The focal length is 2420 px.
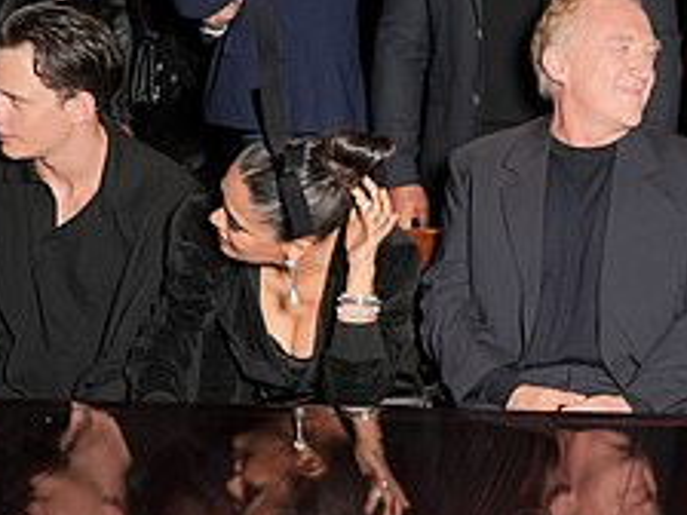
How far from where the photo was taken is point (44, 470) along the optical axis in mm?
2518

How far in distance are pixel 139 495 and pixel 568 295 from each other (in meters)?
1.33

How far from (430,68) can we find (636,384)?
41.3 inches

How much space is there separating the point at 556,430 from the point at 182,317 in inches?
40.6

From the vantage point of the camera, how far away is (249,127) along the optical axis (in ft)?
14.4

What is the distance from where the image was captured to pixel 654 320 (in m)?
3.56

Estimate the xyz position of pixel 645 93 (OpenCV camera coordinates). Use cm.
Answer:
(45, -24, 357)

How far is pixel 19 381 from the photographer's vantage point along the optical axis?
3674 mm

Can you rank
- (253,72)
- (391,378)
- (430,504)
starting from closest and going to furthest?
(430,504) < (391,378) < (253,72)

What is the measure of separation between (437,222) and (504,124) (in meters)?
0.22

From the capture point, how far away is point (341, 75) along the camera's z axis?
441cm

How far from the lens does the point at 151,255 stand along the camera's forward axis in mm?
3675

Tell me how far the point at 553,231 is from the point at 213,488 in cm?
130

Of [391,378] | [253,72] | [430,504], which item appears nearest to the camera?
[430,504]

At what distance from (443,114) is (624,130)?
2.50 feet

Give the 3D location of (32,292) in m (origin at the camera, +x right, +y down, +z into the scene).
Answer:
(-0.47, 0.05, 3.71)

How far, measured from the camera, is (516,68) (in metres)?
4.29

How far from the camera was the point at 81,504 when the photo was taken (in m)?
2.39

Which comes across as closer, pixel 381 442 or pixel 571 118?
pixel 381 442

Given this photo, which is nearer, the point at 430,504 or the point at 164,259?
the point at 430,504

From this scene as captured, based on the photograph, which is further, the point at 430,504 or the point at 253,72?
the point at 253,72

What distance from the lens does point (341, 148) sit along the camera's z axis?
3.48m

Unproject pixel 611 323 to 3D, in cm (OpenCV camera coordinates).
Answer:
(40, 10, 355)
